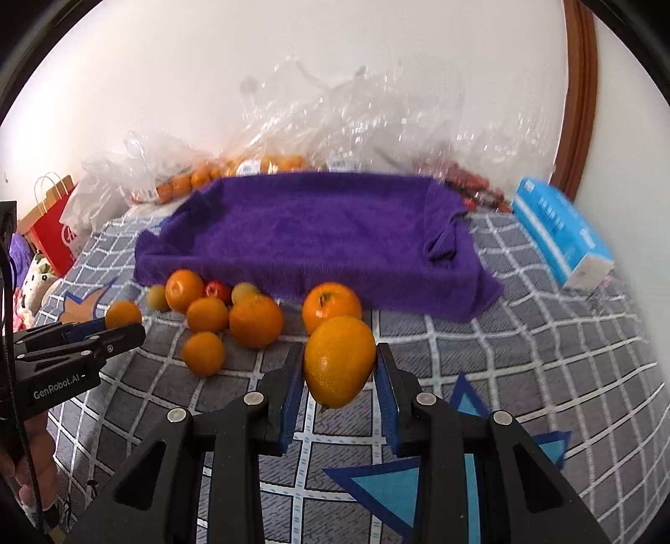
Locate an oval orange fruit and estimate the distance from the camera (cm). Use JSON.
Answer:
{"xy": [338, 360], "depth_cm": 9.6}

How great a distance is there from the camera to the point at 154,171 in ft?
1.050

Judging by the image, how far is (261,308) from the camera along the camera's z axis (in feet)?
0.583

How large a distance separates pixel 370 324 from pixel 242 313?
98 millimetres

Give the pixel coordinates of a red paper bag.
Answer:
[55, 234]

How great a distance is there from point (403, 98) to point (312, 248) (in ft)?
0.741

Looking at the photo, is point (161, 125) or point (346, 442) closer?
point (346, 442)

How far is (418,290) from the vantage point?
0.634 ft

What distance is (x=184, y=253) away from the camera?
26.2 centimetres

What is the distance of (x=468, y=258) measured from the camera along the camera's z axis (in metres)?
0.205

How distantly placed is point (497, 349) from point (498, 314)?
1.67 inches

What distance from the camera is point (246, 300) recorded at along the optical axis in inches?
7.20

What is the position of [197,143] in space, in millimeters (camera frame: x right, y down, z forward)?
(-320, -318, 453)

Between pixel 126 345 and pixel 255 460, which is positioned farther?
pixel 126 345

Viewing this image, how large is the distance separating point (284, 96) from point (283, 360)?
0.402m

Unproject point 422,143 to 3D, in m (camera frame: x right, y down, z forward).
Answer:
(0.113, -0.193, 0.302)

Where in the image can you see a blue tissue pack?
(561, 234)

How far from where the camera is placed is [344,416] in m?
0.148

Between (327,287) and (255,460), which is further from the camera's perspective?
(327,287)

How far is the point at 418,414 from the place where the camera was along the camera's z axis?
6.9cm
